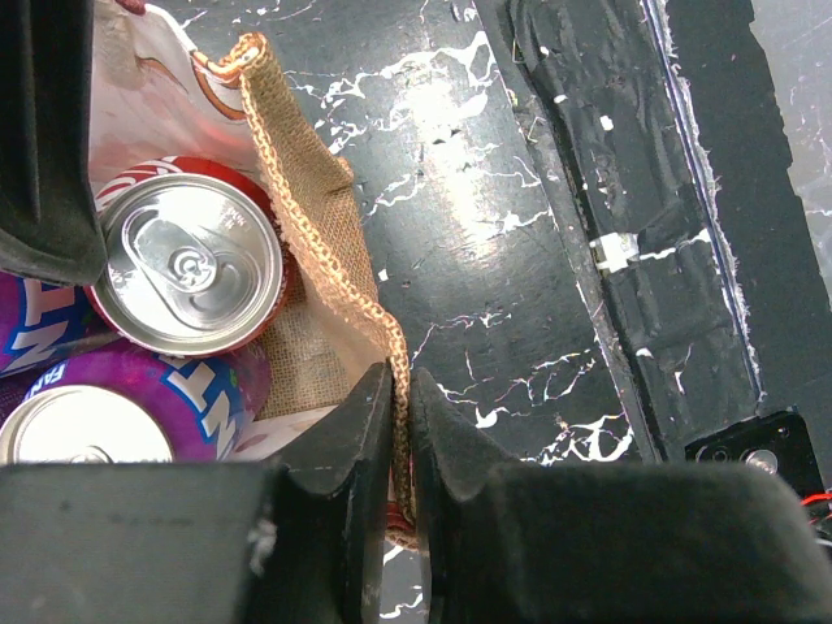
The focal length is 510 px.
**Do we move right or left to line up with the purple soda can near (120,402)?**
left

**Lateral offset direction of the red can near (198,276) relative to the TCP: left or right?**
left

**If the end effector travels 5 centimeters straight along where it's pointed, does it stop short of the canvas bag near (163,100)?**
yes

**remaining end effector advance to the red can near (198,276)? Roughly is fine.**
around 2 centimeters

